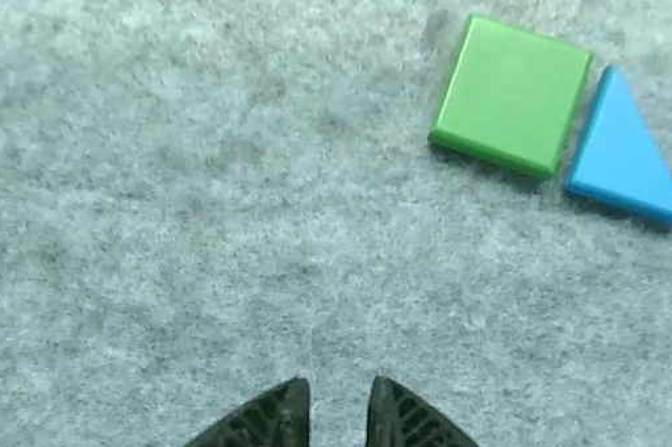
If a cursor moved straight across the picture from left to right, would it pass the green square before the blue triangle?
yes
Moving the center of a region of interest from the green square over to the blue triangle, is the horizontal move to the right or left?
right
